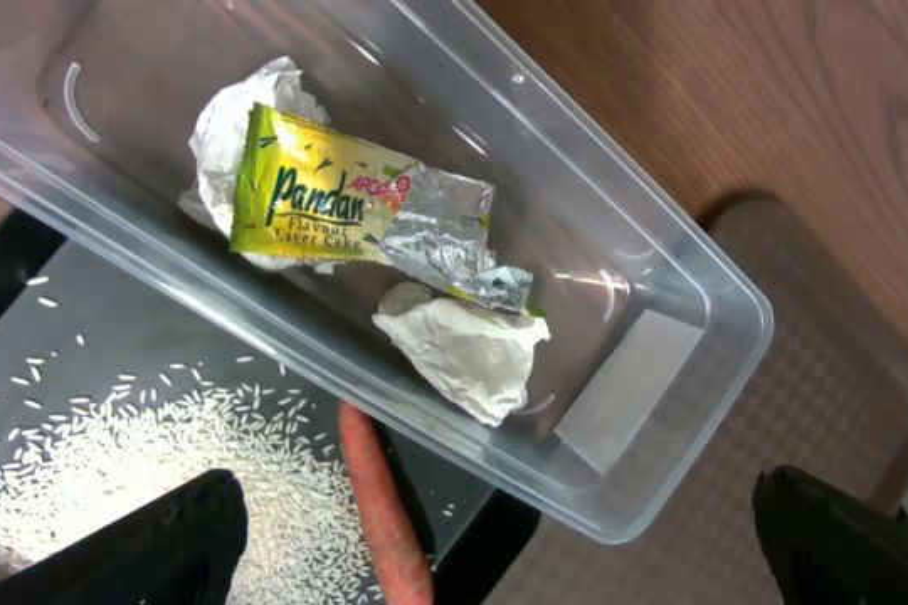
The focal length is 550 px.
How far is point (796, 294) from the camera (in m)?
0.382
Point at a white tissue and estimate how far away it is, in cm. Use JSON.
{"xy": [464, 343], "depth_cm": 26.2}
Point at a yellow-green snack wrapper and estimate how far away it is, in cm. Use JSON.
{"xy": [322, 187], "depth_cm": 22.4}
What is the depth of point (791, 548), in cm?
8.6
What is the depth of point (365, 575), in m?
0.303
